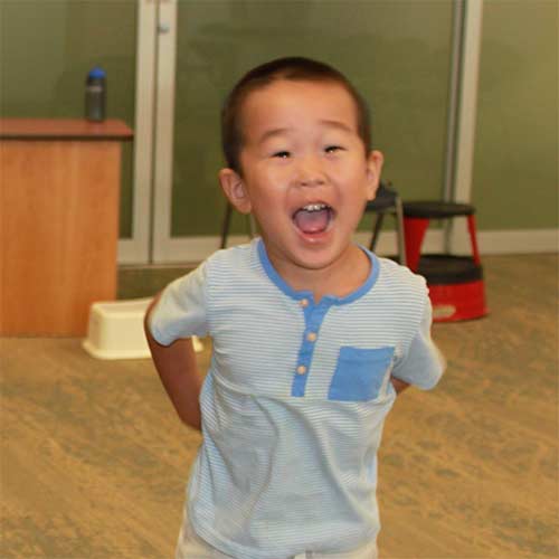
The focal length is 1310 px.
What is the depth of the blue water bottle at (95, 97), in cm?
487.5
